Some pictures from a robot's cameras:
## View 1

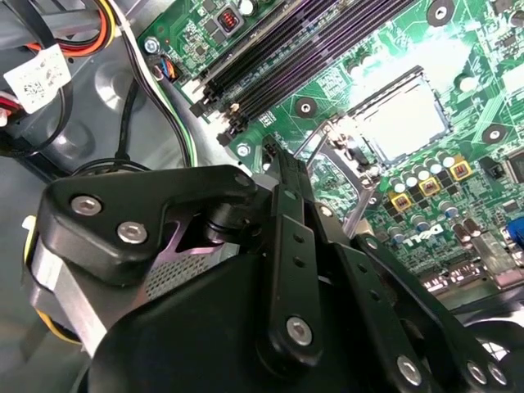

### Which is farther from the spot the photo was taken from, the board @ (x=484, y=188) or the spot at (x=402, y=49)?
the board @ (x=484, y=188)

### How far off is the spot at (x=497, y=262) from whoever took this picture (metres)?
0.197 metres

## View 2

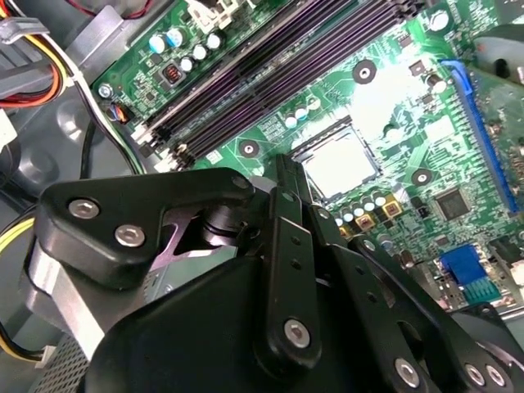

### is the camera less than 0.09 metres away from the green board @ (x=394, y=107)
no

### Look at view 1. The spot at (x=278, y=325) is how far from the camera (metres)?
0.063 metres

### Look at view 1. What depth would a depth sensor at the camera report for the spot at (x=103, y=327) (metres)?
0.065 metres

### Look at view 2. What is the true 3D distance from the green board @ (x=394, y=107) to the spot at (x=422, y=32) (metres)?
0.037 metres

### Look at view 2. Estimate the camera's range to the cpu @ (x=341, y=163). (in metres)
0.190 metres

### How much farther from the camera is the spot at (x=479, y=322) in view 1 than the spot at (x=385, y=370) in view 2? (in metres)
0.118 metres

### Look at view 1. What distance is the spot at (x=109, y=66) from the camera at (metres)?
0.182 metres

